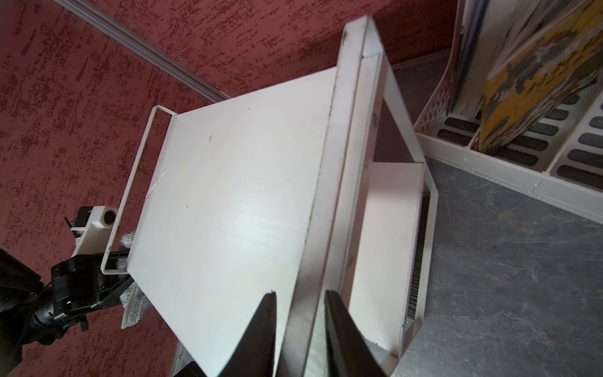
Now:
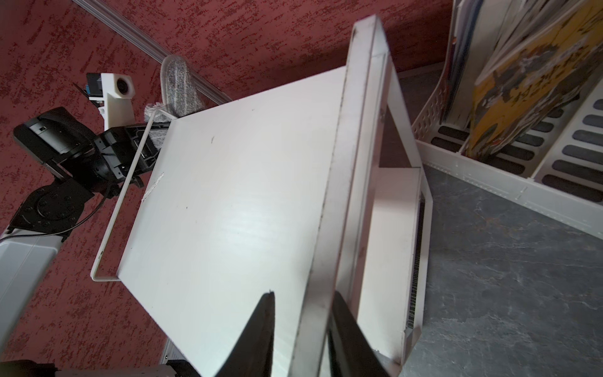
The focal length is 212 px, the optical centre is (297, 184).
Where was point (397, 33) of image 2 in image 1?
[398, 21]
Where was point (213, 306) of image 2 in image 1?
[219, 330]
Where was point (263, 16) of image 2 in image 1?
[258, 11]
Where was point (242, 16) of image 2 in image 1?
[237, 13]
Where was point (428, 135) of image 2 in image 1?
[434, 128]
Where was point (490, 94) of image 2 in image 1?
[503, 87]
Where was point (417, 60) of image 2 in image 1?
[420, 48]
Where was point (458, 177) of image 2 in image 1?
[466, 171]
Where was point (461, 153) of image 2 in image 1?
[470, 147]
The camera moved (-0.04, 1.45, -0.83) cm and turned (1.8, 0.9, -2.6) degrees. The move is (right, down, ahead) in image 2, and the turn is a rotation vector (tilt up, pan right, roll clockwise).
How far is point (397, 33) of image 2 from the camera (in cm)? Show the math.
In image 1: (398, 21)
Lens distortion: small, but non-square pixels can throw off triangulation
Depth ≈ 44.2 cm
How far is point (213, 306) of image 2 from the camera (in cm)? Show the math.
In image 1: (219, 330)
Lens distortion: small, but non-square pixels can throw off triangulation
Depth ≈ 14.6 cm
